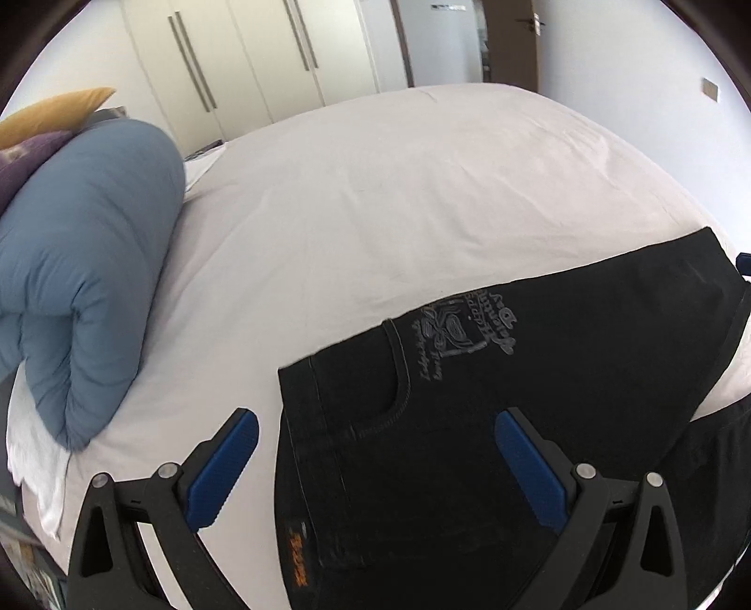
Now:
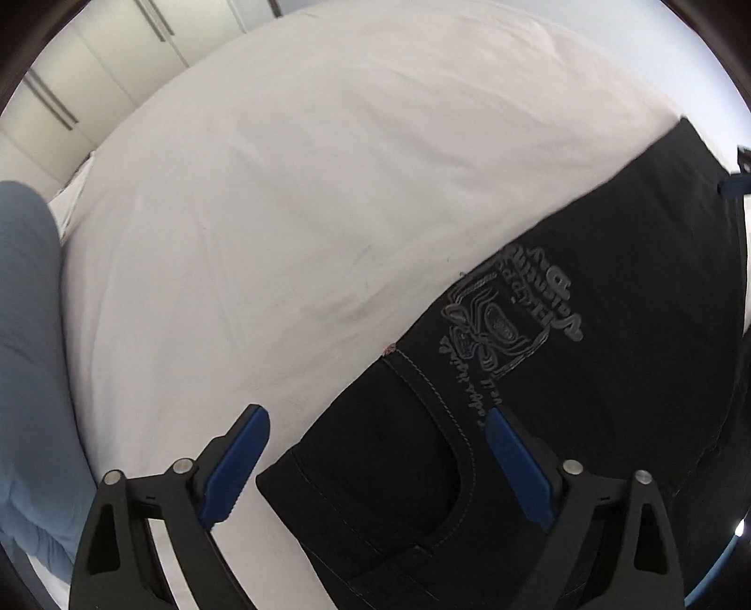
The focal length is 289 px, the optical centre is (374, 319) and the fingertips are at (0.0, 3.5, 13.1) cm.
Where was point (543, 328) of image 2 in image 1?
[485, 339]
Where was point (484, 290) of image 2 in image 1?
[451, 306]
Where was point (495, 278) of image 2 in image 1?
[462, 302]
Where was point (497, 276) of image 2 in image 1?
[463, 302]
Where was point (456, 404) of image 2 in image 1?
[411, 358]
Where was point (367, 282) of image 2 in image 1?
[392, 291]
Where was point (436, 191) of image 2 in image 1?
[451, 254]
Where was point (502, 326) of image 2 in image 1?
[457, 329]
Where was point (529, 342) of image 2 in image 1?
[472, 344]
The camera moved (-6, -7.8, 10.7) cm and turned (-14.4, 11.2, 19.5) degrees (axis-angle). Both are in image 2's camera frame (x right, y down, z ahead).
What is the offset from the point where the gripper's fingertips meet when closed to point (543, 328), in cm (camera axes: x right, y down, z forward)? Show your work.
In image 1: (485, 339)
Lens distortion: too large to triangulate
Depth by eye ~ 14.3 cm
Right of the camera ~ 9.5 cm
Down from the camera ~ 0.5 cm
Offset = (right, down, depth) - fingertips = (9.5, 0.5, 14.3) - (0.0, 3.5, 13.1) = (9.5, -3.0, 1.2) cm
Would the fingertips close on that exact spot? no
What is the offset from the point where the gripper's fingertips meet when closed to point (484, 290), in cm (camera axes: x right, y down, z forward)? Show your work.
In image 1: (451, 306)
Lens distortion: small
With the camera's turn undone = (451, 306) rotated by (14.4, -11.2, -19.5) degrees = (375, 217)
Shift in x = 375 - 484 = -109 px
Pixels from centre = 375 - 374 = 1 px
Depth = (focal length * move right - pixels from centre * move ahead) / shift = (289 * (-6) - 1 * 10.7) / (-109) = (-1734 - 10.7) / (-109) = -1744.7 / (-109) = 16.0 cm
Right of the camera ~ 6.4 cm
Down from the camera ~ -1.7 cm
Offset = (right, down, depth) - fingertips = (6.4, -1.7, 16.0) - (0.0, 3.5, 13.1) = (6.4, -5.2, 2.9) cm
Would the fingertips close on that exact spot? no
